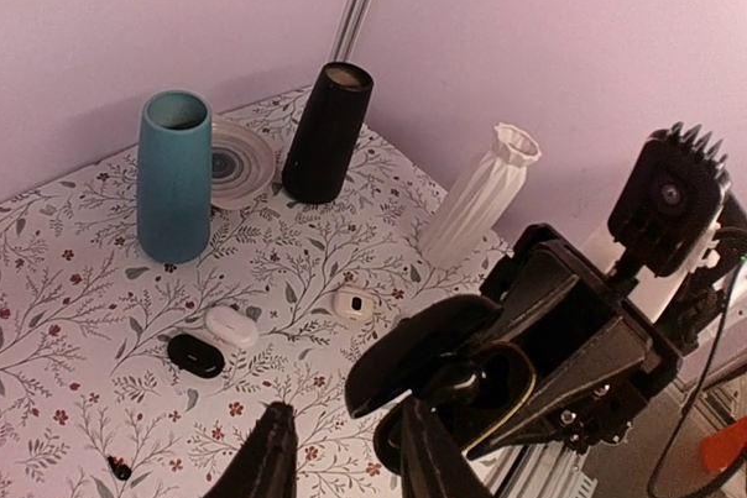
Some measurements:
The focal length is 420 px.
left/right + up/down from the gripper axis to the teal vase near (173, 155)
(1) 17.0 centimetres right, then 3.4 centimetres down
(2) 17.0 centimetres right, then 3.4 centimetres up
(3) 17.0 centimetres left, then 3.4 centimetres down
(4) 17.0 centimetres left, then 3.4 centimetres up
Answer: 3
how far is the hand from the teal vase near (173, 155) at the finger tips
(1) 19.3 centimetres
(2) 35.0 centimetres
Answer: 2
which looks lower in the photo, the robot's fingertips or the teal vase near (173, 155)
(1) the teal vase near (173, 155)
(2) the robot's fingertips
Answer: 2
